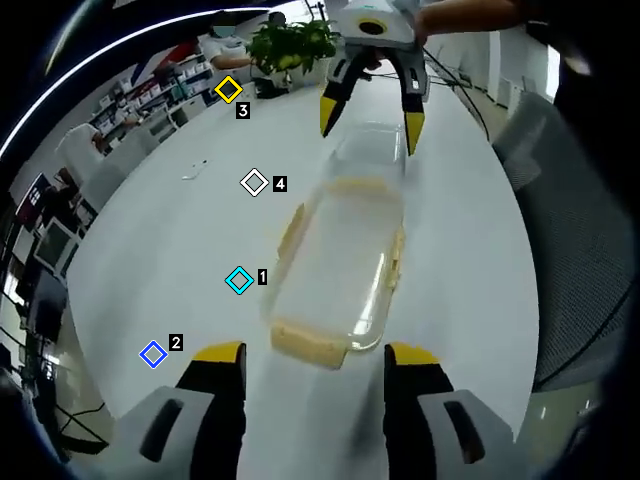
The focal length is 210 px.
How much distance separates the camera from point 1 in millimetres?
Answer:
207 millimetres.
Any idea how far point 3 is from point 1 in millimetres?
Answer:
1694 millimetres.
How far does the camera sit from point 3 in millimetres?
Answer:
1186 millimetres.
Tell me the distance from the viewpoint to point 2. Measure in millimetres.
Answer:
169 millimetres.
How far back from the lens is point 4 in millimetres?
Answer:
299 millimetres.
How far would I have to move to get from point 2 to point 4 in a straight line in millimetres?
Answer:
276 millimetres.
